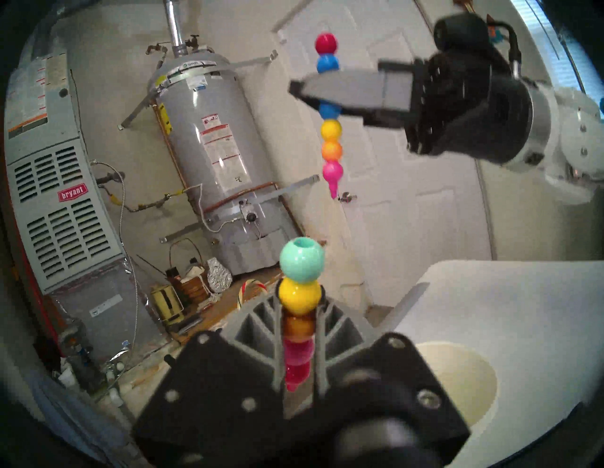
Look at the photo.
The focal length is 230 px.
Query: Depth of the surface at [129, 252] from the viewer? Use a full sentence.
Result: The estimated depth of the surface at [129, 252] from the camera is 1.41 meters.
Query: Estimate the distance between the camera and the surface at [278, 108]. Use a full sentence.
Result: In this image, the depth of the surface at [278, 108] is roughly 1.51 meters.
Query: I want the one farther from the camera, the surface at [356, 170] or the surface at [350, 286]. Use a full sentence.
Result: Comparing the surface at [356, 170] with the surface at [350, 286], the object at greater depth is the surface at [350, 286].
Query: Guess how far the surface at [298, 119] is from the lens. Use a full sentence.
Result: From where the picture was taken, the surface at [298, 119] is about 1.45 meters away.
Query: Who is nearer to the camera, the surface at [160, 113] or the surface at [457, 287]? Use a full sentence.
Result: Between the surface at [160, 113] and the surface at [457, 287], the one that comes first in depth is the surface at [457, 287].
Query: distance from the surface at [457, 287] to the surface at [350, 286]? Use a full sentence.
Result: The distance from the surface at [457, 287] to the surface at [350, 286] is 1.31 meters.
